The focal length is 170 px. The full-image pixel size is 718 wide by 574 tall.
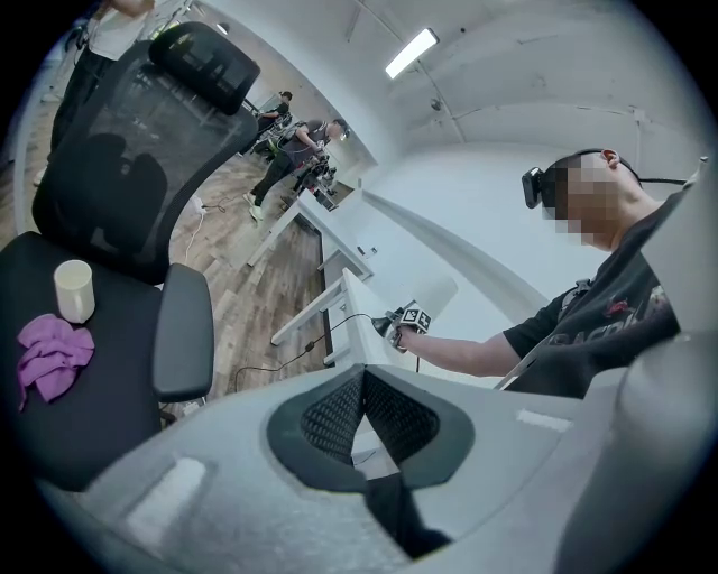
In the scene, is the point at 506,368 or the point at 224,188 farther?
the point at 224,188

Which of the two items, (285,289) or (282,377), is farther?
(285,289)

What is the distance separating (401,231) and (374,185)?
5.849 ft

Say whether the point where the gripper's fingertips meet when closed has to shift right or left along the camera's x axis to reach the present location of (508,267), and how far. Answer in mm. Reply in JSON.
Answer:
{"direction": "right", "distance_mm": 806}

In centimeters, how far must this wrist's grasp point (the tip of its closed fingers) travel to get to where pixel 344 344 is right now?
131.8

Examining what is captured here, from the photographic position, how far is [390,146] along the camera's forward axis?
3.12 meters

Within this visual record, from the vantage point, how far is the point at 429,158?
2317 mm

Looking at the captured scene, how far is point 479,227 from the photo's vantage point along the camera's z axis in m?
1.04

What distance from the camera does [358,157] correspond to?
3926 millimetres

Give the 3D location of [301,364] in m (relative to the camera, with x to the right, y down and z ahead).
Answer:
(-0.451, 0.617, 1.152)

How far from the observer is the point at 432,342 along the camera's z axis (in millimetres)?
479

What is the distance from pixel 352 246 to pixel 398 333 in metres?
1.34

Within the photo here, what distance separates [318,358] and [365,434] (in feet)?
3.46

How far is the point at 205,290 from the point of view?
24.1 cm

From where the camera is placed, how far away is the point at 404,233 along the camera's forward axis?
5.926 feet

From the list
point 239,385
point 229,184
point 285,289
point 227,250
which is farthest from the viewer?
point 229,184

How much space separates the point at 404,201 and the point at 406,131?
2603 millimetres

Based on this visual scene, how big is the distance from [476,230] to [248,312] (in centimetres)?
171.2

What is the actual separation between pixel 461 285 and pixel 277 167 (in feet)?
7.82

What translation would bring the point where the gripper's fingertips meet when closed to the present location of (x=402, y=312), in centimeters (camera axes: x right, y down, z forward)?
(15.7, 7.0, 57.2)

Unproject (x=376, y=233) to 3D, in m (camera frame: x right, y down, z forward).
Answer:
(0.188, -0.634, 2.167)

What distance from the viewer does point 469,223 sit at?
3.671 feet

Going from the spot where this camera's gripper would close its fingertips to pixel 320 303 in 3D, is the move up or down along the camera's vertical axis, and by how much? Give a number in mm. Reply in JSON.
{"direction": "down", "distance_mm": 69}

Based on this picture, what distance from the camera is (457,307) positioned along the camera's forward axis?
3.293 ft

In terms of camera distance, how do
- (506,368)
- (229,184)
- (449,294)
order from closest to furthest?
(506,368) < (449,294) < (229,184)

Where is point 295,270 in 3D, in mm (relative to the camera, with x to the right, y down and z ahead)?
(-796, -138, 1962)

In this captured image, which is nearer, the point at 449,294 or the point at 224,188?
the point at 449,294
